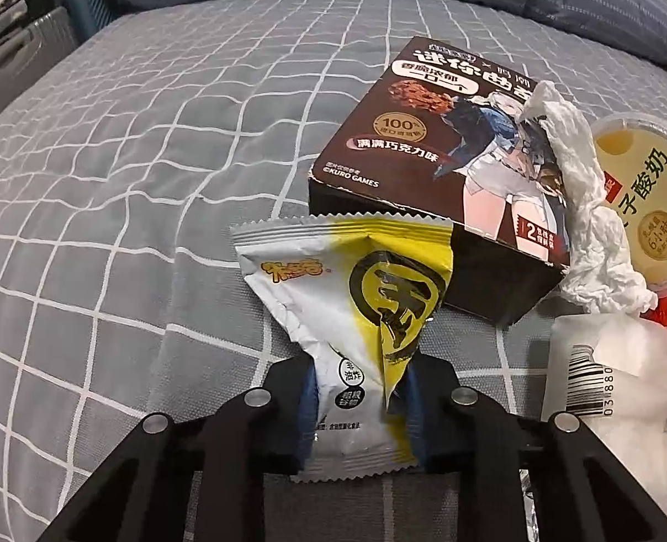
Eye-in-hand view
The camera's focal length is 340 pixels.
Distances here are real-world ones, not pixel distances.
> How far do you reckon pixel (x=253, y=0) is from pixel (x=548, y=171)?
about 66.6 centimeters
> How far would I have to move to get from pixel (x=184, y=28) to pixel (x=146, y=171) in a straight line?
about 43.0 centimeters
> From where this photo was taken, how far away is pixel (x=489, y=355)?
about 11.9 centimeters
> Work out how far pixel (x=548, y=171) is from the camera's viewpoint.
about 10.7 centimeters
